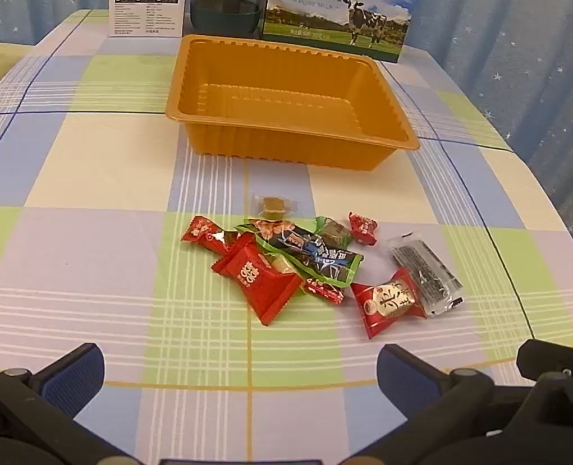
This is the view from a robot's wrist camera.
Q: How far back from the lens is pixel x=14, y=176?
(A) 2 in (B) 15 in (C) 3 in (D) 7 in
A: (B) 15 in
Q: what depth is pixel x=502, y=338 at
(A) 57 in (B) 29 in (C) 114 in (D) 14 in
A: (D) 14 in
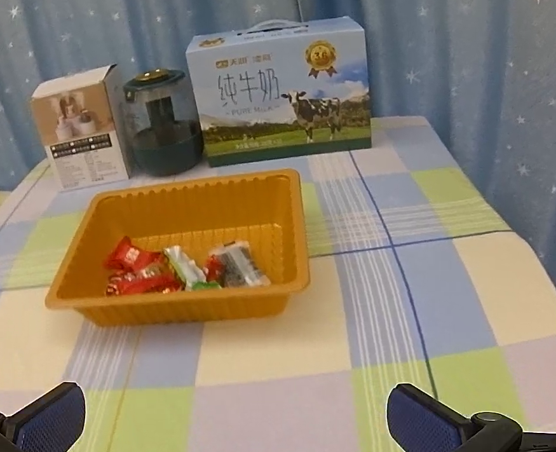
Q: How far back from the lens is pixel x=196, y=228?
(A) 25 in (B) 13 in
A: (A) 25 in
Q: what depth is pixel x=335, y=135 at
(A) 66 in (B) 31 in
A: (B) 31 in
